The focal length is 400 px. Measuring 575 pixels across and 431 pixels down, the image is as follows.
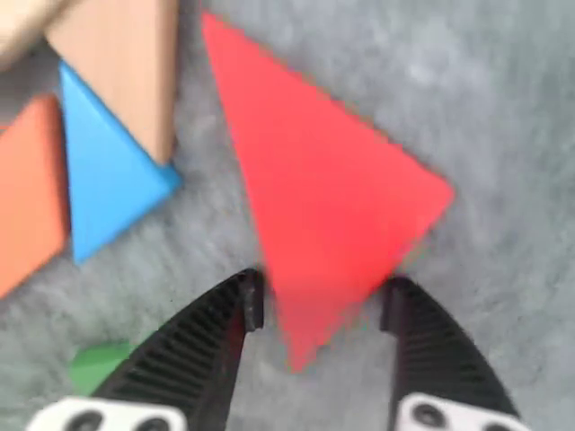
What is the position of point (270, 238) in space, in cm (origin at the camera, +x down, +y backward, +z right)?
(0.6, -11.3, -0.7)

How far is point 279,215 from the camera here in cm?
11.0

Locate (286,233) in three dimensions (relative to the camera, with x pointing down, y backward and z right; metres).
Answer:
(0.005, -0.112, -0.003)

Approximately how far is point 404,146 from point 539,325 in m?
0.079

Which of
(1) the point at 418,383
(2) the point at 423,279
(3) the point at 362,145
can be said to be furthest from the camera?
(2) the point at 423,279

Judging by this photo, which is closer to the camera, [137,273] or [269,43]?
[269,43]

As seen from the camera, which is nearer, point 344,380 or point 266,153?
point 266,153

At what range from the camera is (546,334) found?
13.3 cm

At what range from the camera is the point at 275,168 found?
104 mm

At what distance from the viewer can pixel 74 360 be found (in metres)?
0.124

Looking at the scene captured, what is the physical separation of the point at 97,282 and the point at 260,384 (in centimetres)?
6.3

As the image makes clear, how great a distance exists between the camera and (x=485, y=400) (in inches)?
3.03

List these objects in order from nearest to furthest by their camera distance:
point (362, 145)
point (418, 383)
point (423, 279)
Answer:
1. point (418, 383)
2. point (362, 145)
3. point (423, 279)

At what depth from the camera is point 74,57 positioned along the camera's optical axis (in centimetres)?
8.6

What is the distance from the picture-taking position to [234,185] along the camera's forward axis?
0.107 meters

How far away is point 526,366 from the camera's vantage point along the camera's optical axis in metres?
0.139

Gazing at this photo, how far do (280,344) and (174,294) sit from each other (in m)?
0.037

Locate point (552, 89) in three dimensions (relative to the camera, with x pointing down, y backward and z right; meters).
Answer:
(-0.030, -0.098, 0.061)

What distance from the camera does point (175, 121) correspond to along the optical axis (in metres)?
0.098

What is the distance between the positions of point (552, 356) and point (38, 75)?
171 mm

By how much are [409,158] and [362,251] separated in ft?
0.096

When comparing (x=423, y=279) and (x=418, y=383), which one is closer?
(x=418, y=383)

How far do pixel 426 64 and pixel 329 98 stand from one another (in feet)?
0.077
